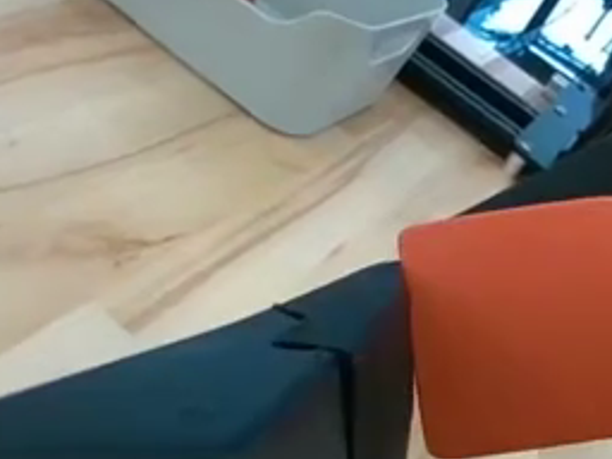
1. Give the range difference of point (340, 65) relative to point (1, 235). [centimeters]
10.6 cm
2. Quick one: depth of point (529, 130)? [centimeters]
54.3 cm
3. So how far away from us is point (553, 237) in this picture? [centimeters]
9.5 cm
